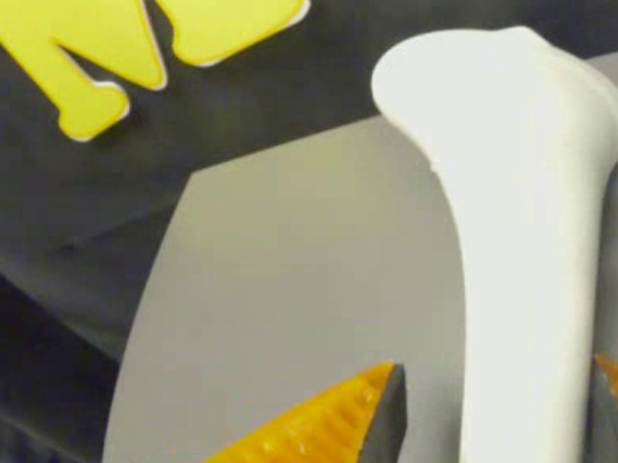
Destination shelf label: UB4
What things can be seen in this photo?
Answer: white bone-shaped object, yellow lettering, grey panel, black material, orange gripper fingertips
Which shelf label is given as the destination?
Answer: The destination shelf label is UB4.
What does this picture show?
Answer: A smooth white bone-shaped object lies over a grey surface beside black material with yellow lettering, with orange gripper fingertips at the bottom.
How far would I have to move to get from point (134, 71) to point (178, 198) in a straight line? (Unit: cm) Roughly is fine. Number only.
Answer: 22
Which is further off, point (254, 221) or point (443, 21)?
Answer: point (443, 21)
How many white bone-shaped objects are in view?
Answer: one
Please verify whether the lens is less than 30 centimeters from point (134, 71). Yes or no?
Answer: No.
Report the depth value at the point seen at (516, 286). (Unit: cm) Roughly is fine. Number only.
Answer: 13
